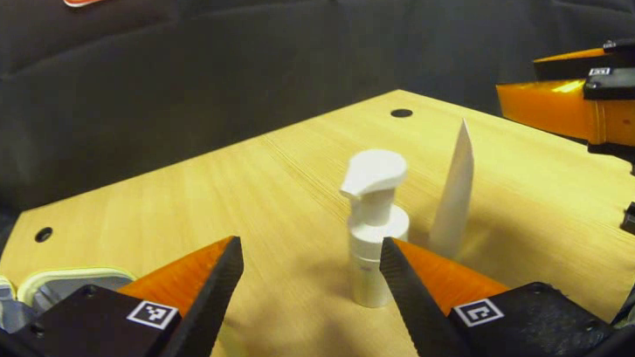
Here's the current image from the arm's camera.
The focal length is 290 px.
Depth to pixel [173, 206], please. Give it in centimeters. Looks like 41.8 cm.
Depth to pixel [265, 95], please. Give it in centimeters. Looks like 54.5 cm.
Depth to pixel [478, 88], please. Give it in centimeters. Looks like 88.1 cm.
